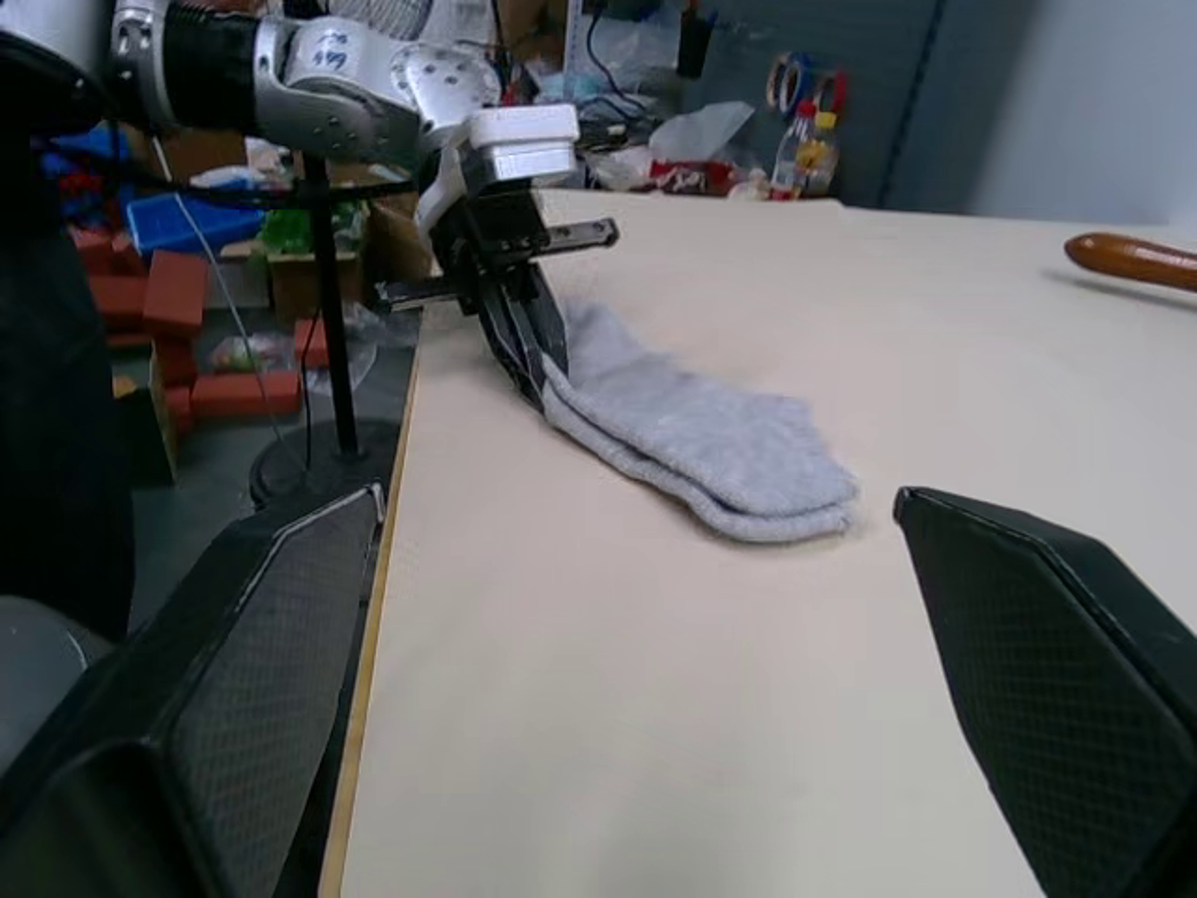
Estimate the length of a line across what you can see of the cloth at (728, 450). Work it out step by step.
True span: about 15.2 cm
Edge pixels: (544, 362), (847, 508)
Span in pixels = sqrt((847 - 544)^2 + (508 - 362)^2) = 336 px
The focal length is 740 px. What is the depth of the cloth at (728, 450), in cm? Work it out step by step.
Distance from the camera = focal length * true span / span in pixels = 740 * 15.2 / 336 = 33.5 cm
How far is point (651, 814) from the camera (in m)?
0.173
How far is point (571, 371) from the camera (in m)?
0.372
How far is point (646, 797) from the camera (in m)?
0.176
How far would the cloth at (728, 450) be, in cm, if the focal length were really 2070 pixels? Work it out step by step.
Distance from the camera = focal length * true span / span in pixels = 2070 * 15.2 / 336 = 93.6 cm
